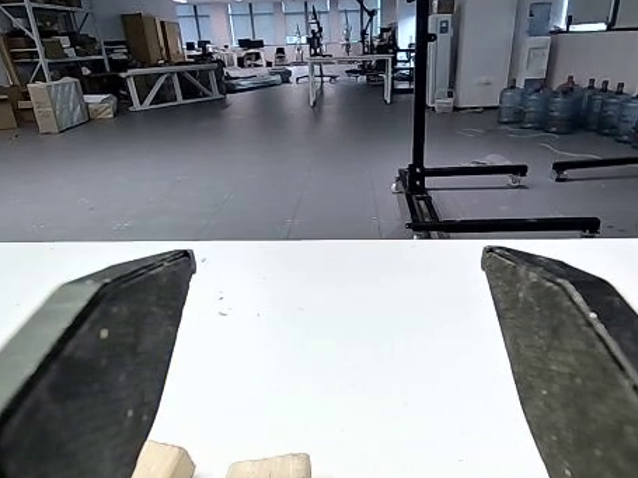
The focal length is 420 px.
Prompt: Report the point-to-point distance between the surface at x=375, y=344 and the surface at x=561, y=456. Answer in inches.
Response: 9.1 inches

Prompt: What is the Euclidean distance between the surface at x=114, y=300 and the surface at x=368, y=275 (inches)?
Response: 12.5 inches

Prompt: The surface at x=588, y=390 and the surface at x=368, y=275: which of them is farther from the lens?
Response: The surface at x=368, y=275

Prompt: Quick one: depth of the surface at x=114, y=300 (inches)?
Response: 2.7 inches

Prompt: I'd like the distance from the camera to the surface at x=349, y=421. Answer in inches.
Response: 9.3 inches

